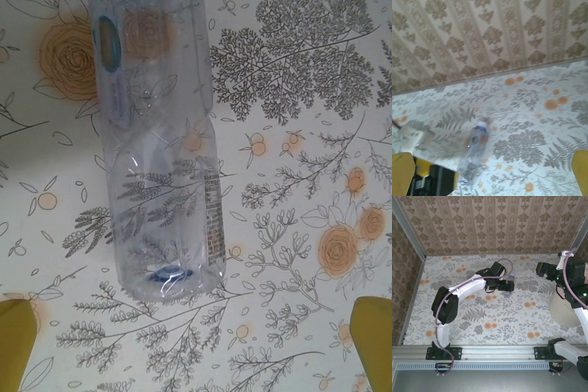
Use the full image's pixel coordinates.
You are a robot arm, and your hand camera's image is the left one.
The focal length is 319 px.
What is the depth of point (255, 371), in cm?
21.7
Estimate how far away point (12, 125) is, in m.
0.160
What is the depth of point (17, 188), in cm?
16.1
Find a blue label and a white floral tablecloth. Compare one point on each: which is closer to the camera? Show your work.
Blue label: at (115, 78), depth ~ 17.4 cm
White floral tablecloth: at (314, 269), depth ~ 23.4 cm
Depths: 17.4 < 23.4
Closer: blue label
